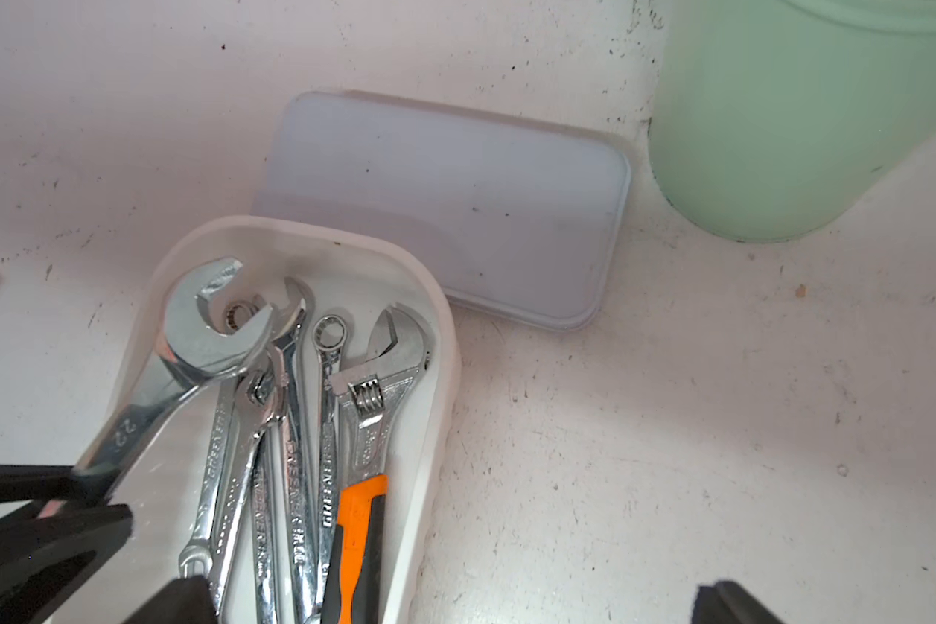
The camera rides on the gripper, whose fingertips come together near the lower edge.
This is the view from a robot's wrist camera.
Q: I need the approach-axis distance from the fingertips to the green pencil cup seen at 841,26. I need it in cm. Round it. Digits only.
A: 8
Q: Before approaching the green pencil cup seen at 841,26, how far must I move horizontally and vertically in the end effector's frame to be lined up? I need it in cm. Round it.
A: right by 9 and up by 9
